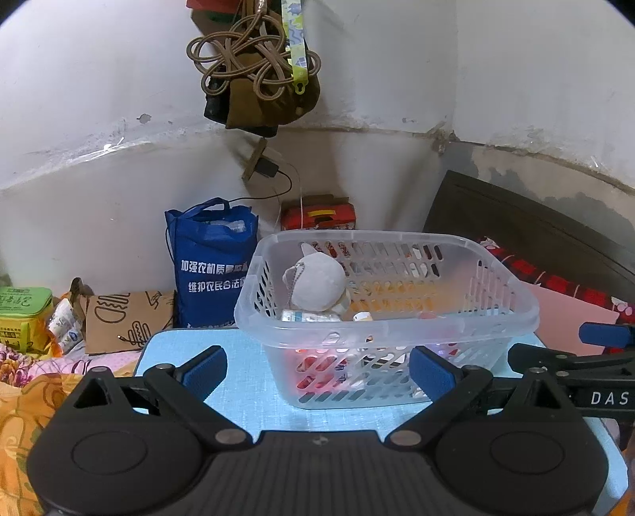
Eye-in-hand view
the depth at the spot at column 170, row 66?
571 millimetres.
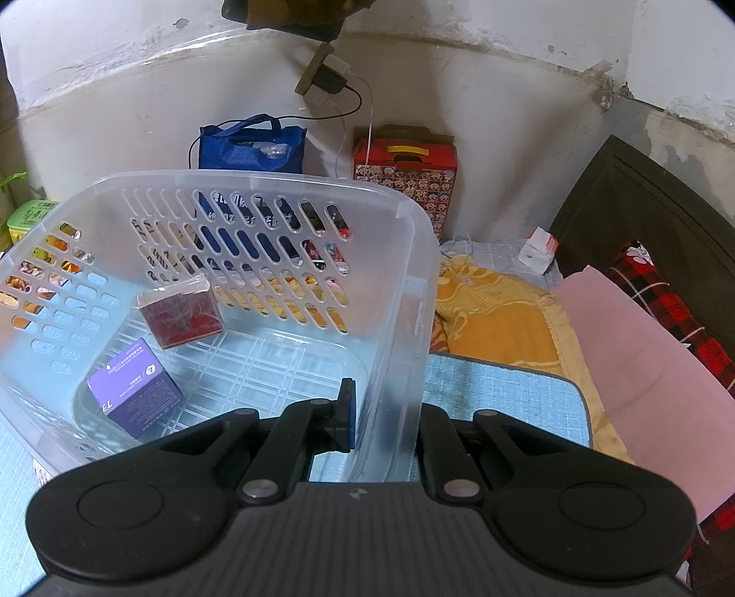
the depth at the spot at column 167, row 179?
190 millimetres.
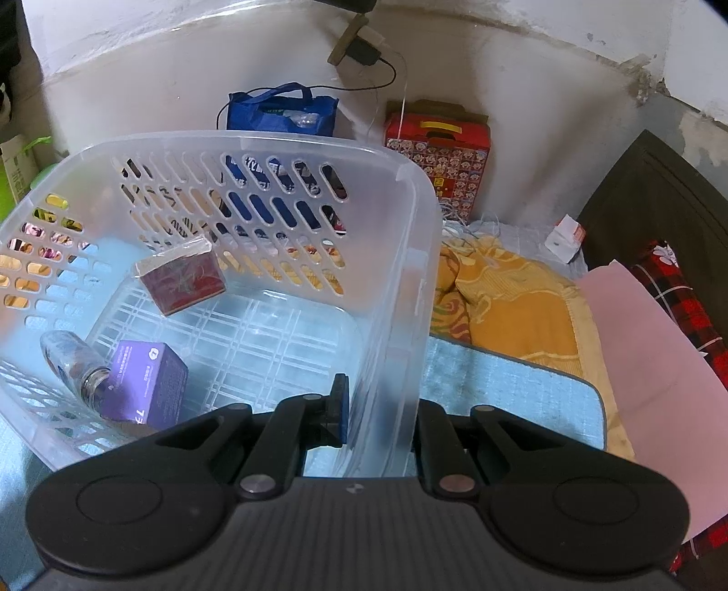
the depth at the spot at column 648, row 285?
522 millimetres.
